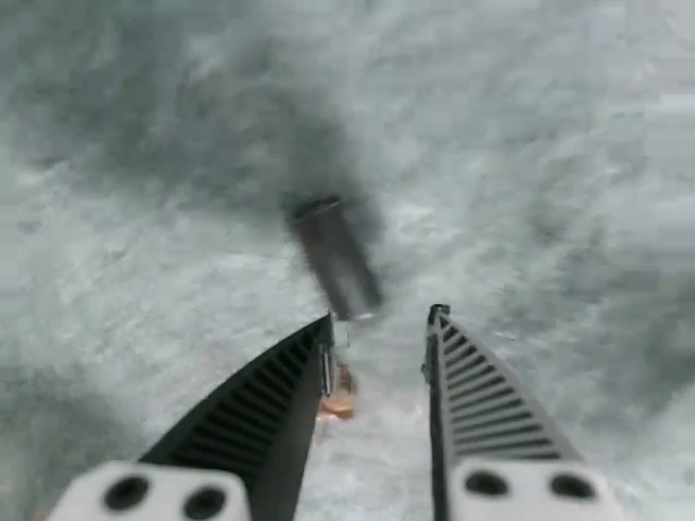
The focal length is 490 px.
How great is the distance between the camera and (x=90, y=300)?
15.1cm

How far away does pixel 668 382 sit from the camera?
0.17 metres

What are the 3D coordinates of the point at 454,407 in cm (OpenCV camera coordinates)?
(2.0, 2.7, 9.1)

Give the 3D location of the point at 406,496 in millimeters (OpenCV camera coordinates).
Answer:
(21, 84, 175)

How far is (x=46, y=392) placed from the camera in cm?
15.6

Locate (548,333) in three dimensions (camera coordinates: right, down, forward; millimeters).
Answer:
(67, 25, 164)

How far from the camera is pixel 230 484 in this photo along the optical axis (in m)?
0.08

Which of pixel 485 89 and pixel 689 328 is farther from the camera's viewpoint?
pixel 689 328

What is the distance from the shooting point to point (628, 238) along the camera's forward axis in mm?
159

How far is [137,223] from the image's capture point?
0.483ft

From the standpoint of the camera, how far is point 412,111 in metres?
0.15

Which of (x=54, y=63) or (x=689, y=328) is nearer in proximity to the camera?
(x=54, y=63)

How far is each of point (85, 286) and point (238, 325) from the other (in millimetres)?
47

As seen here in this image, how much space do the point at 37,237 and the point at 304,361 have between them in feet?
0.31

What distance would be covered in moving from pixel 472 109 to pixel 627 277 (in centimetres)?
7.6

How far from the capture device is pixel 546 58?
0.15m

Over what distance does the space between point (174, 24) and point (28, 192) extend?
0.06 m

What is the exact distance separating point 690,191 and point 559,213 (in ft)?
0.14

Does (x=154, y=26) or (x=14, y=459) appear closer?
(x=154, y=26)

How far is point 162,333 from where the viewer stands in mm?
155

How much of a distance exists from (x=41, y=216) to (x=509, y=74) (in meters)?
0.14
